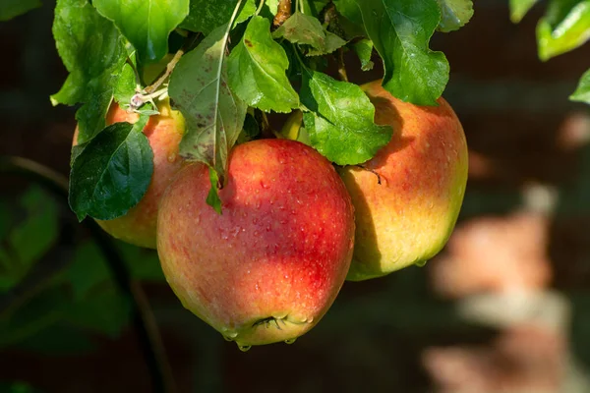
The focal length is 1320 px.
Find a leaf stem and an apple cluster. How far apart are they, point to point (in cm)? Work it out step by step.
Leaf stem: at (166, 72), depth ≈ 53.7 cm
Apple cluster: at (297, 219), depth ≈ 52.7 cm
Gap across the image ≈ 8.0 cm
Depth gap = 53.7 - 52.7 = 1.0 cm
Straight-line distance = √(gap across the image² + depth gap²) = √(8.0² + 1.0²) = 8.1 cm
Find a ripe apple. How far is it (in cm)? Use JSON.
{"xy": [258, 242], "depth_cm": 52.1}
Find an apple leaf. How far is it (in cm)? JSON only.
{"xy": [207, 102], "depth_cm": 50.8}
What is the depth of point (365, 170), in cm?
57.1
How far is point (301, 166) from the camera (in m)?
0.535
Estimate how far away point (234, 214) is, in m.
0.524
